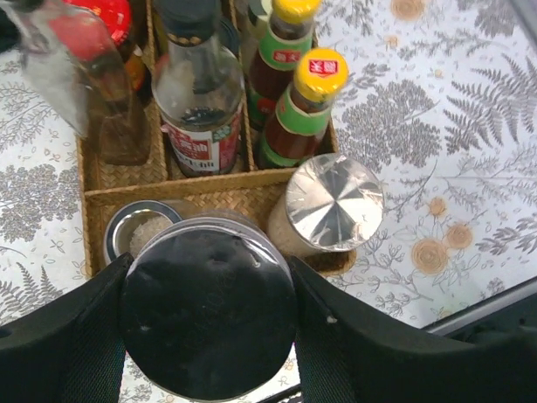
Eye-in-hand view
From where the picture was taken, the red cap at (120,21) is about 12 inches away.
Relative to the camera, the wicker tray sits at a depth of 16 inches.
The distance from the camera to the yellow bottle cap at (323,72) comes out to 9 inches.
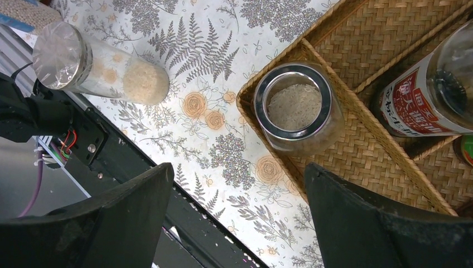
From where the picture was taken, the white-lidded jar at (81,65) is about 9 inches away.
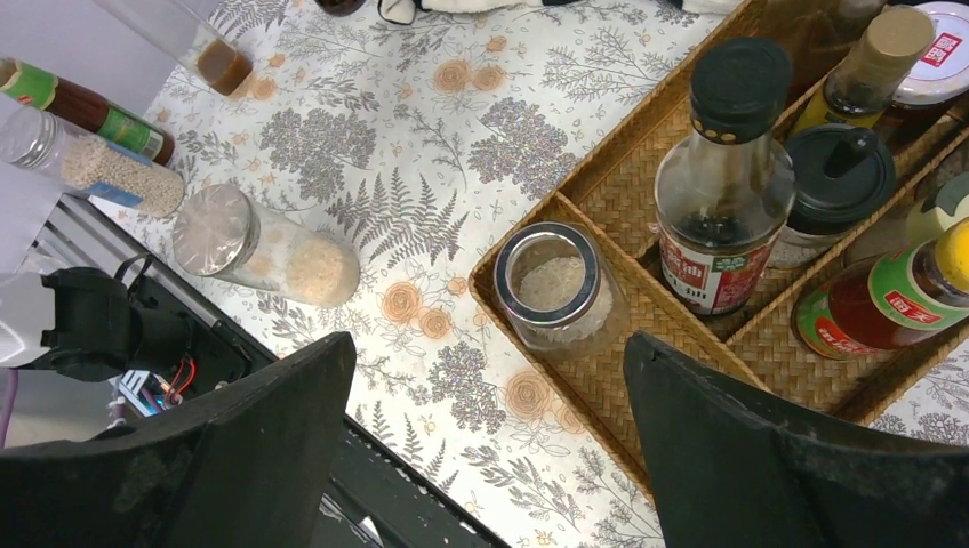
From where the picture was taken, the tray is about 13 inches away.
